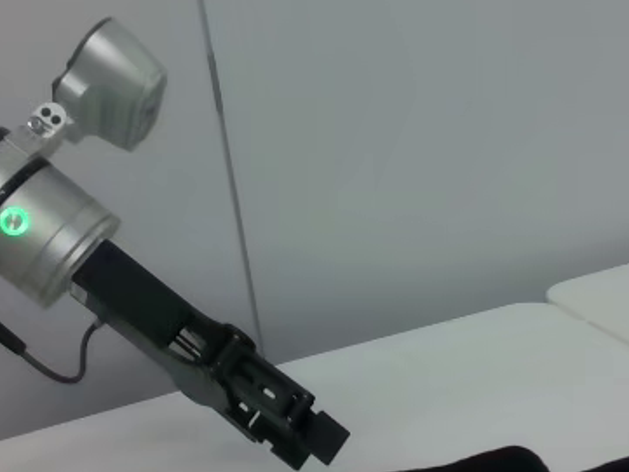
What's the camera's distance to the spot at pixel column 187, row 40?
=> 78.9 centimetres
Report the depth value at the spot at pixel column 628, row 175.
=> 90.2 centimetres
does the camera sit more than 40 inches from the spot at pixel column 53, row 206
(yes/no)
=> no
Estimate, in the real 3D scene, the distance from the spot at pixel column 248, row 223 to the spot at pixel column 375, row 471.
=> 28.5 centimetres
